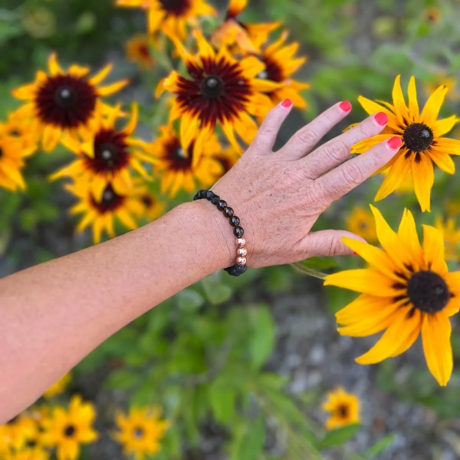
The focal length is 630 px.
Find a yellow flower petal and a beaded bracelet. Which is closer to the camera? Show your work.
Yellow flower petal: at (437, 346), depth ≈ 42.3 cm
Beaded bracelet: at (236, 230), depth ≈ 47.7 cm
Depths: 42.3 < 47.7
Answer: yellow flower petal
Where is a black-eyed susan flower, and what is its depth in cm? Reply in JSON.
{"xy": [216, 94], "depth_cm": 53.2}
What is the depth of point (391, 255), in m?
0.43
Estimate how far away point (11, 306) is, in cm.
41.1
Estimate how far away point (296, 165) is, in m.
0.49
